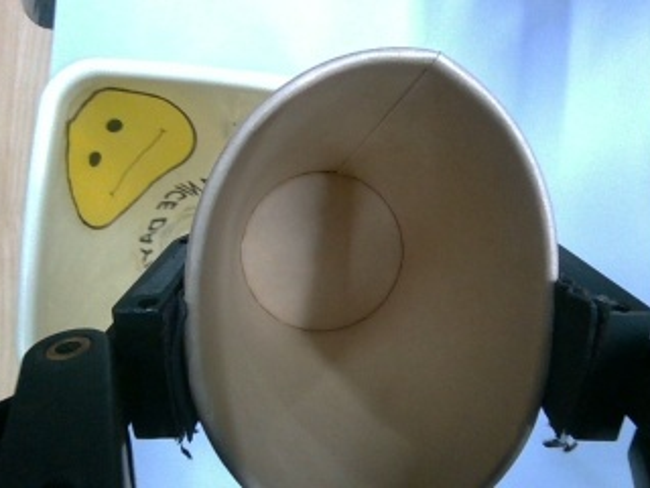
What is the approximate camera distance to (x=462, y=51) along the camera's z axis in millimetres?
358

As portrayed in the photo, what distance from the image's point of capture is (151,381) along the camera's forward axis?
69 mm

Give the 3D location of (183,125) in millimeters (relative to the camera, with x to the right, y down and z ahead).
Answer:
(-75, -63, 234)

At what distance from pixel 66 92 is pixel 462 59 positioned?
0.29 m

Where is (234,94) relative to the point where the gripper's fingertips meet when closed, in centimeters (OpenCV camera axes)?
(-5.1, -7.8, 9.5)

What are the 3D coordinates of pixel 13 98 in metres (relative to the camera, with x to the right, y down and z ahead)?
(-0.252, -0.117, 0.350)

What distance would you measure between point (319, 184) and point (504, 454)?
85mm

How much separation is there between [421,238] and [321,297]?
40mm

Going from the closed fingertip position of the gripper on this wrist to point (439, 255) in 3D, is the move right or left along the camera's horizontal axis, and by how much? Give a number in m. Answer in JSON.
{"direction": "right", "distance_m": 0.020}

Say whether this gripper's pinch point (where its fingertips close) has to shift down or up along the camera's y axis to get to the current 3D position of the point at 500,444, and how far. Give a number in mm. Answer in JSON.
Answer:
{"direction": "down", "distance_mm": 27}

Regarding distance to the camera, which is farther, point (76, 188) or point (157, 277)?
point (76, 188)

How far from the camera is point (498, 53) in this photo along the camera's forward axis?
14.18 inches

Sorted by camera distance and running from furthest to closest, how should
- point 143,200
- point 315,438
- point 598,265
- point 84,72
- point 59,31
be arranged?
point 598,265 > point 59,31 > point 143,200 > point 84,72 > point 315,438

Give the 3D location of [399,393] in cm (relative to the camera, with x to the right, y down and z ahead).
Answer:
(1.7, 3.4, 10.0)

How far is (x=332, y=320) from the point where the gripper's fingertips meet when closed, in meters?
0.04

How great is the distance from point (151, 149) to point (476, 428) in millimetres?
226

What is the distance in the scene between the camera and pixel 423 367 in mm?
100

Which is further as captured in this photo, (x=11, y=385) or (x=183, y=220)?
(x=11, y=385)

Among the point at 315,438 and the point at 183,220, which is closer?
the point at 315,438

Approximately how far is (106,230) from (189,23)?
0.19 metres

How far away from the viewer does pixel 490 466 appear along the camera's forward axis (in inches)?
2.97

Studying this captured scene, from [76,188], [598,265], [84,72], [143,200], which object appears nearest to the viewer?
[84,72]

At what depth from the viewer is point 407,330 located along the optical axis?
0.380ft

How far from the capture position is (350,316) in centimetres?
14.4

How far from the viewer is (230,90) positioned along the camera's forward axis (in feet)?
0.68

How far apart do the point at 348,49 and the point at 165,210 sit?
19.2 cm

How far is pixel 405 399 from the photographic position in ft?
0.32
